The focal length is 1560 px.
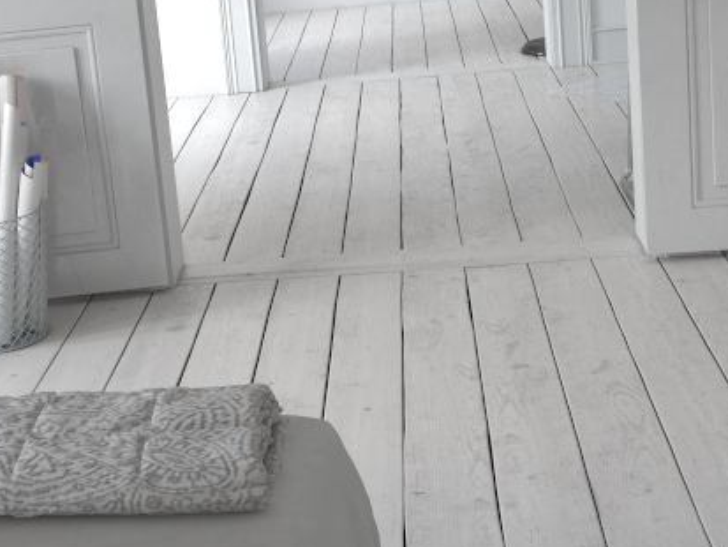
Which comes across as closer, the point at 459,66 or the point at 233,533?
the point at 233,533

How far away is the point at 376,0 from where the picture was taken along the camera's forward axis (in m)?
9.92

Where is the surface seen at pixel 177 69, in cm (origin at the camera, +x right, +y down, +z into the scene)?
(-88, -96, 727)

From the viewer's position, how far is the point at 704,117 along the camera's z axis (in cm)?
417

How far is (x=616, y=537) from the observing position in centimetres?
279

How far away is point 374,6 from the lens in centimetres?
986

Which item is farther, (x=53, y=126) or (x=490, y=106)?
(x=490, y=106)

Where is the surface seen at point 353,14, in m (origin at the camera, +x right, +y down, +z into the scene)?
(-0.06, -1.59, 9.56)

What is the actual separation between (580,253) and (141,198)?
1227 mm

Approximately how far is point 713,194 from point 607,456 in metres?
1.32

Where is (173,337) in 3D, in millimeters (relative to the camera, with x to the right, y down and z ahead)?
(-486, 164, 3983)

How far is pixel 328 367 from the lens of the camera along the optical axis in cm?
374

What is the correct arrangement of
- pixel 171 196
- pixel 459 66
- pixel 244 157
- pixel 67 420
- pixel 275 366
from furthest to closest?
pixel 459 66 → pixel 244 157 → pixel 171 196 → pixel 275 366 → pixel 67 420

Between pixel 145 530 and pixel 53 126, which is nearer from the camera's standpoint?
pixel 145 530

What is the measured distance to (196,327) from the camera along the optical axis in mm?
4048

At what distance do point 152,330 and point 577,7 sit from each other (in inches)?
146

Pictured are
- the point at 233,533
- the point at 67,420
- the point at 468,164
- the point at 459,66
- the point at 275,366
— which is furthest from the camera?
the point at 459,66

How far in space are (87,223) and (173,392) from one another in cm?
239

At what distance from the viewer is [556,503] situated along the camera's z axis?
2927 mm

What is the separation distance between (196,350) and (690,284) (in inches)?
50.1

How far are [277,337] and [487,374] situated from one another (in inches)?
23.7

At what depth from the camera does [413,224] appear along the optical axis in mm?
4835

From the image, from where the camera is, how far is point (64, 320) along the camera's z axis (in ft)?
13.7
